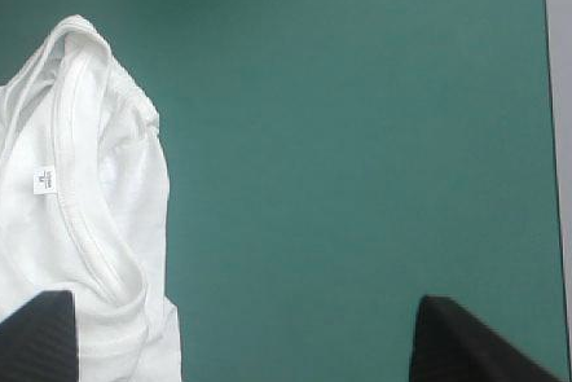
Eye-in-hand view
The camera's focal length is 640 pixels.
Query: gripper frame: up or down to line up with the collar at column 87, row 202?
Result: Down.
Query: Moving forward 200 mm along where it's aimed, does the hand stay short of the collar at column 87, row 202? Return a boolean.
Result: True
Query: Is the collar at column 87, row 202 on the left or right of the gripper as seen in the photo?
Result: Left.
